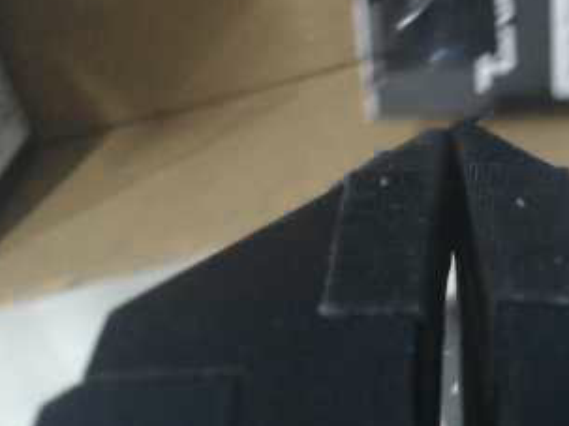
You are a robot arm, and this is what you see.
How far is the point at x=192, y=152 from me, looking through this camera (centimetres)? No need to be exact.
28
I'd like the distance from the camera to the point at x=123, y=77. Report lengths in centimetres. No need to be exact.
30
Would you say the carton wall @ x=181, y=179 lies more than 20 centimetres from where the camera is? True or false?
True
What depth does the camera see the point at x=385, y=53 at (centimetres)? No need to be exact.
23
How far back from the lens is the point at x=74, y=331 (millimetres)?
338
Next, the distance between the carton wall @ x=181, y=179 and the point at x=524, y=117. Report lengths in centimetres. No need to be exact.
8
